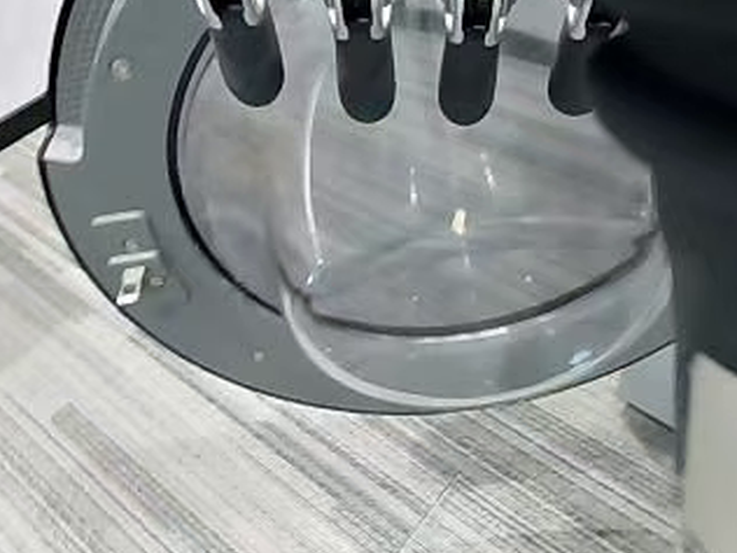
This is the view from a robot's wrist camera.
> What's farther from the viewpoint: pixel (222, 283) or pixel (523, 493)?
Pixel (523, 493).
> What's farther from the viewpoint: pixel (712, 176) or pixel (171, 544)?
Pixel (171, 544).
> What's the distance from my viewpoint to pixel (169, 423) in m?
0.846 meters.
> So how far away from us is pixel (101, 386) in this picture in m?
0.897 meters.
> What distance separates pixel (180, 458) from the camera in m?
0.812 meters.
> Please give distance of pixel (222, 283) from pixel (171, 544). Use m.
0.482 meters.
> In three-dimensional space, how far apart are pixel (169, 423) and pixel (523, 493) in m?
0.400 meters.
